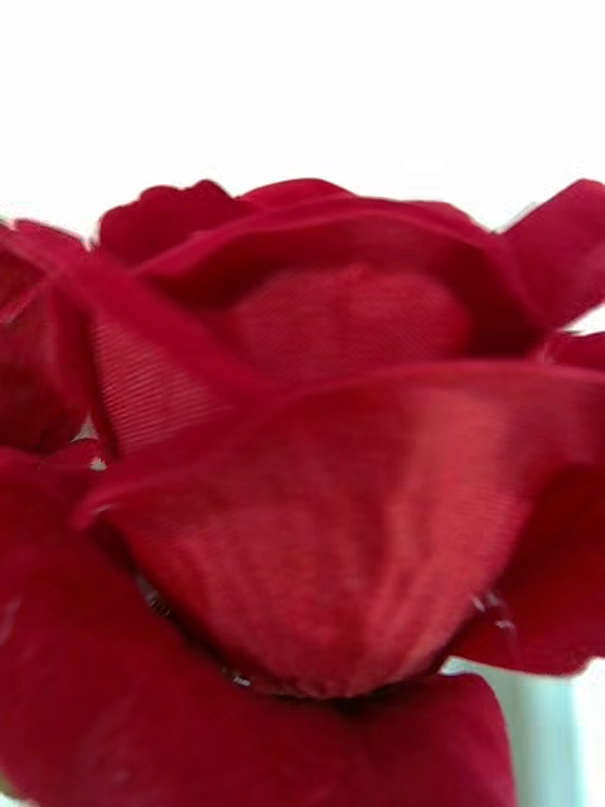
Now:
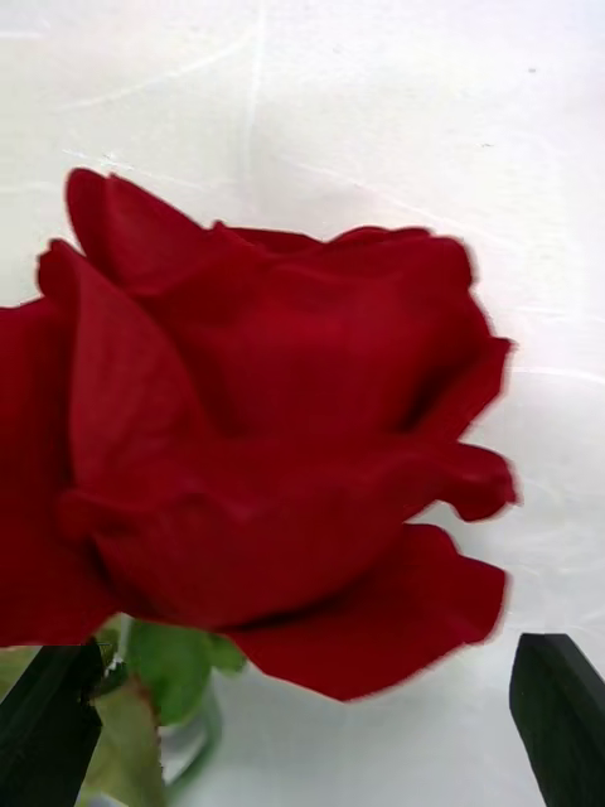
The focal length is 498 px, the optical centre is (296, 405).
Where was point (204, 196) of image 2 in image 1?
out of view
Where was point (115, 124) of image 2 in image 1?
out of view
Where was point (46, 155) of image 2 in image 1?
out of view
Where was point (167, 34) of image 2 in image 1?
out of view
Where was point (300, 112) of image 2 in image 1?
out of view
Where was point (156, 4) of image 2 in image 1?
out of view
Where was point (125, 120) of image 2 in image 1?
out of view
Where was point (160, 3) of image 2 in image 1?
out of view
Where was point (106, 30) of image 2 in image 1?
out of view
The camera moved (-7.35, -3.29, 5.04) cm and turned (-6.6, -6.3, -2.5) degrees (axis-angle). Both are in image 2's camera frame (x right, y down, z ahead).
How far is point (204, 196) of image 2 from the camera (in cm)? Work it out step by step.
In image 1: out of view, so can't triangulate
Depth ~ 10.5 cm
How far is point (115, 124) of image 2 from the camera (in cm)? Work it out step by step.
In image 1: out of view, so can't triangulate
Depth ~ 10.3 cm
